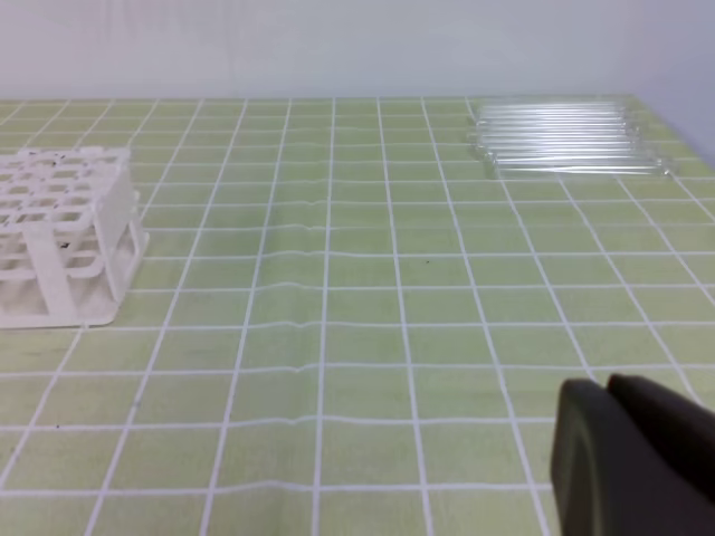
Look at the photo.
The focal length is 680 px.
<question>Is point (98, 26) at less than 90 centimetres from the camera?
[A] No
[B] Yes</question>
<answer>[B] Yes</answer>
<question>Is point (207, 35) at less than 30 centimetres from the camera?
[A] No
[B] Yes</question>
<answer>[A] No</answer>
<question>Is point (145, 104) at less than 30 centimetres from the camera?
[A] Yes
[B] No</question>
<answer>[B] No</answer>
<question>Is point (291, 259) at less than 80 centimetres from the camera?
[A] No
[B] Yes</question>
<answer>[B] Yes</answer>
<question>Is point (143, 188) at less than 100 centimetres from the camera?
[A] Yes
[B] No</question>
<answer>[A] Yes</answer>
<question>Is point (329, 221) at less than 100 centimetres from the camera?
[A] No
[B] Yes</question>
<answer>[B] Yes</answer>
